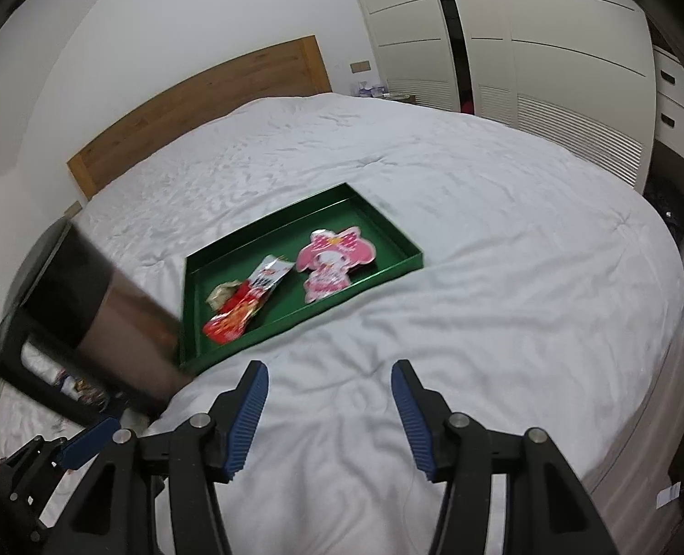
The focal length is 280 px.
The point at column 122, row 189 is farther from the camera than the point at column 503, row 465 by 41.4 inches.
The distance between the camera and the point at column 315, row 490 comes out to 6.8 inches.
The point at column 283, row 81 and the point at column 246, row 319 are 70.8 inches apart.
